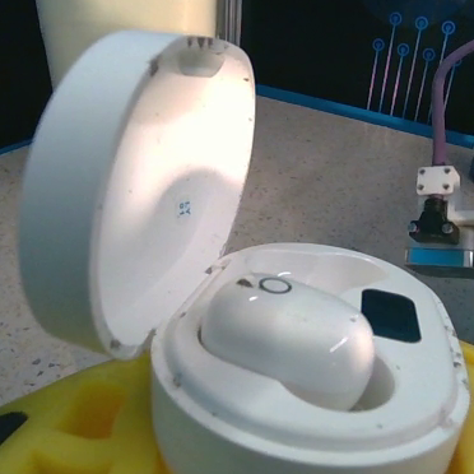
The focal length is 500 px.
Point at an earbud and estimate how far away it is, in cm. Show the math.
Position in the image: (282, 329)
Endpoints: (214, 295), (370, 372)
Apparent size = √((370 − 214)² + (372 − 295)²) = 174 px
True size ≈ 2.0 cm
Depth = focal length × true size / apparent size = 500 × 2.0 / 174 = 5.7 cm
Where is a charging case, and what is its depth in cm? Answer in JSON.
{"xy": [136, 167], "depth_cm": 6.7}
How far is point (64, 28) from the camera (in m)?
0.35
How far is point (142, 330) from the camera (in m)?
0.06
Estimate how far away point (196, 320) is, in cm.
6.1
